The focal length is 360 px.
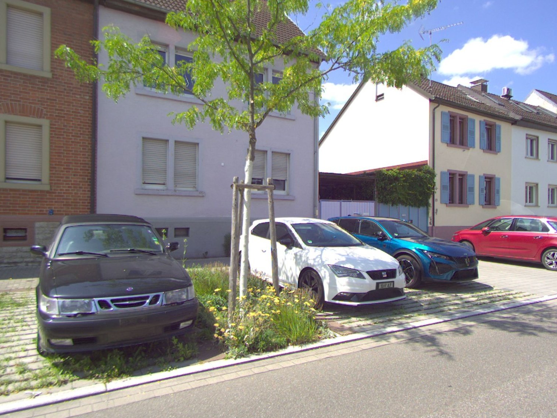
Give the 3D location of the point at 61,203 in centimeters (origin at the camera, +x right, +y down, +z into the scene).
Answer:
(-592, -14, 988)

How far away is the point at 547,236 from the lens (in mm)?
11251

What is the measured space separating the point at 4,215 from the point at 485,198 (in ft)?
73.0

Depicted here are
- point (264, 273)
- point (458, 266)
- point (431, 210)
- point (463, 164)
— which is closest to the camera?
point (264, 273)

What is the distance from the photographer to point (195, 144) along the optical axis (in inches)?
471

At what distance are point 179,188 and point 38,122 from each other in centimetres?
408

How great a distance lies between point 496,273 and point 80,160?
11.8 m

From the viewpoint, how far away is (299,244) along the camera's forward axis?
21.1 ft

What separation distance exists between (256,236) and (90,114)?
6.14m

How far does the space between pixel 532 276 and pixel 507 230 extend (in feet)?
10.5

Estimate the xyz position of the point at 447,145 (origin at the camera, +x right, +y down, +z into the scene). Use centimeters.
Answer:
(862, -313, 1879)

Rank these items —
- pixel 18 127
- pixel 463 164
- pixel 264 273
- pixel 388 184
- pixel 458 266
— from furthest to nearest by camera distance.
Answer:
pixel 463 164 > pixel 388 184 > pixel 18 127 > pixel 458 266 > pixel 264 273

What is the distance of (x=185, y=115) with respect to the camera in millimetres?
6186

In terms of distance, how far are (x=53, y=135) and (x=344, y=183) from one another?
1232cm

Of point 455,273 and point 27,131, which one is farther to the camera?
point 27,131

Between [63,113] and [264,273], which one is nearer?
[264,273]

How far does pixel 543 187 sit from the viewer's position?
24231 millimetres

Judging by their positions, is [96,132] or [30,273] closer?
[30,273]

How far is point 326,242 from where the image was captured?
646 centimetres

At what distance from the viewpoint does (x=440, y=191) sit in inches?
726

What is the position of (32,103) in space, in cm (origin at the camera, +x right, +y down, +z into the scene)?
(-648, -266, 954)

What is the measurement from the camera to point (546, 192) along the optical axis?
969 inches

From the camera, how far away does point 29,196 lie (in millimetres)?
9497
